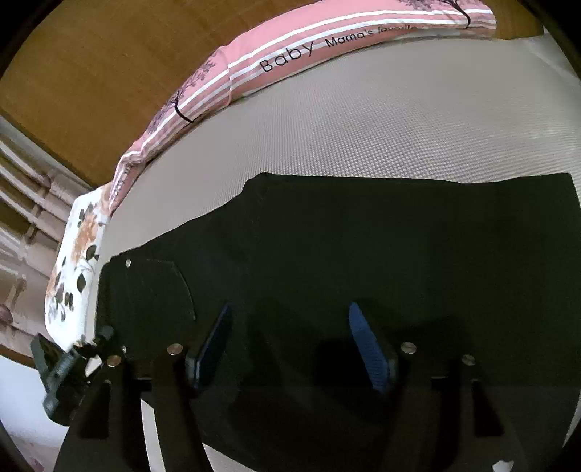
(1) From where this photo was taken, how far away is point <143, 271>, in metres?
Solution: 0.223 metres
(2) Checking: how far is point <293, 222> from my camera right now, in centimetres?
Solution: 16.9 centimetres
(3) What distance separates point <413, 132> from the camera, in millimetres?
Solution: 158 millimetres
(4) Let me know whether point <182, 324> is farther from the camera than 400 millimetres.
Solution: no
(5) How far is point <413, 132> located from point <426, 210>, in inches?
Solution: 3.4 inches
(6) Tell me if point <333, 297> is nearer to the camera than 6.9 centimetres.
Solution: no
